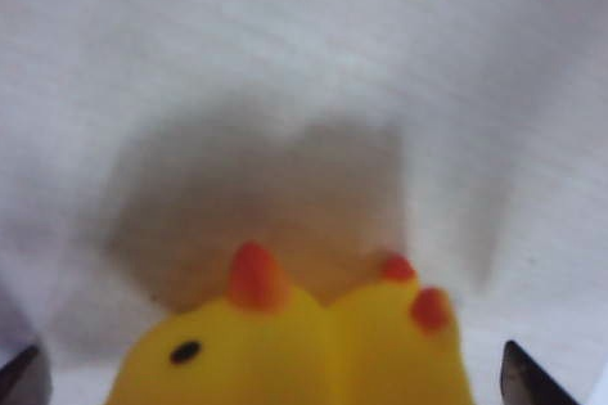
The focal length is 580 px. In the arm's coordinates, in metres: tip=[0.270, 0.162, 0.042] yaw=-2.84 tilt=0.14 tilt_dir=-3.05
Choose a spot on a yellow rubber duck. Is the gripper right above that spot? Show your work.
Yellow rubber duck: at (266, 360)
Spot straight below the gripper: (275, 294)
Offset right in the picture ~ -0.001 m
Offset up in the picture ~ 0.013 m (measured in the arm's xy plane; from this camera angle, the point appears below the landing spot)
Picture right, in the arm's axes = (cos(yaw), sin(yaw)) = (cos(-2.84), sin(-2.84)) = (-0.955, -0.297)
Picture up, in the arm's axes = (-sin(yaw), cos(yaw)) = (0.297, -0.955)
Move = offset right * picture right + offset up * picture up = -0.001 * (-0.955, -0.297) + 0.013 * (0.297, -0.955) = (0.005, -0.012) m
Goal = tip + move = (0.270, 0.162) + (0.005, -0.012) = (0.275, 0.150) m
Length of the move = sqrt(0.005**2 + (-0.012)**2) = 0.013 m
Lined up (within 0.02 m)? 0.013 < 0.02, so yes
